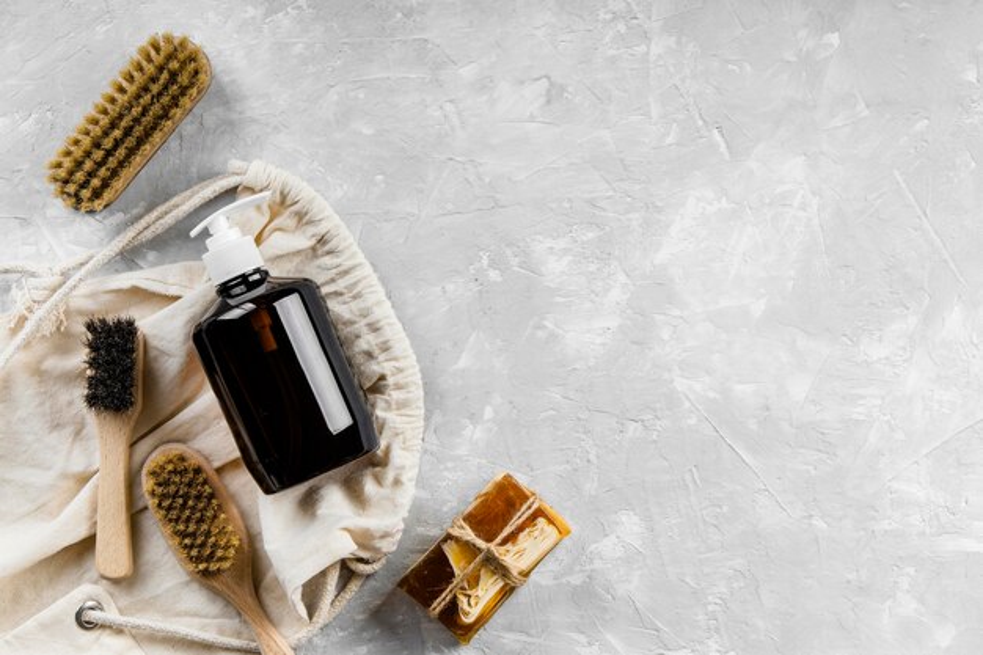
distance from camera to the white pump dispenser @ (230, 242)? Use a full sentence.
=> From where the picture was taken, the white pump dispenser @ (230, 242) is about 29 in away.
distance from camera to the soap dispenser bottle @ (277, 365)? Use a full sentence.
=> From where the picture was taken, the soap dispenser bottle @ (277, 365) is about 30 in away.
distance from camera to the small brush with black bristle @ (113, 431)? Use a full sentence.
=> From where the picture was taken, the small brush with black bristle @ (113, 431) is about 31 in away.
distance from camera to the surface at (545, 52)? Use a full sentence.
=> From where the picture was taken, the surface at (545, 52) is about 33 in away.
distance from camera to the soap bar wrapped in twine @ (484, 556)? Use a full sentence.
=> From where the picture was taken, the soap bar wrapped in twine @ (484, 556) is about 32 in away.
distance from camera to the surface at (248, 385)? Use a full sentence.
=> From where the picture was taken, the surface at (248, 385) is about 30 in away.
